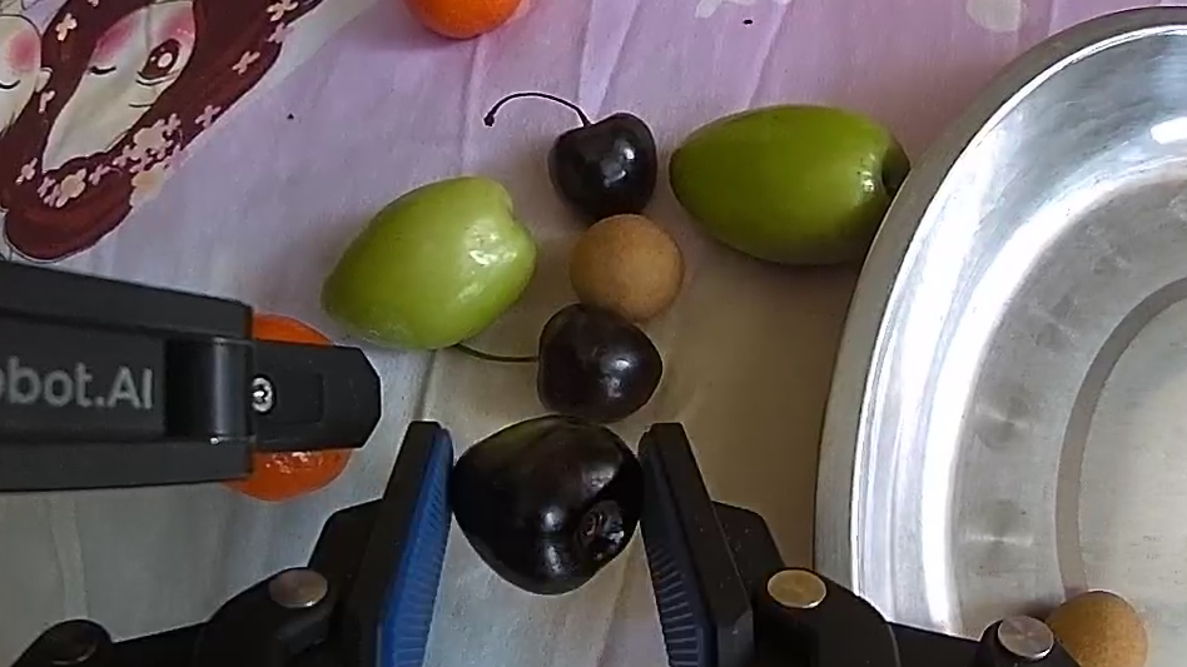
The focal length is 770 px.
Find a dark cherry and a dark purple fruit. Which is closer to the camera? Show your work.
Dark cherry: at (601, 164), depth ~ 18.9 cm
Dark purple fruit: at (546, 497), depth ~ 11.0 cm
Compare the depths: 11.0 < 18.9
Closer to the camera: dark purple fruit
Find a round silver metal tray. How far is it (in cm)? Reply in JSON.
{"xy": [1180, 288], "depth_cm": 14.6}
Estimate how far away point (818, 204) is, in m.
0.158
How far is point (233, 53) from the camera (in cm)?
27.2
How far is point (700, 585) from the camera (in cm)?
7.9
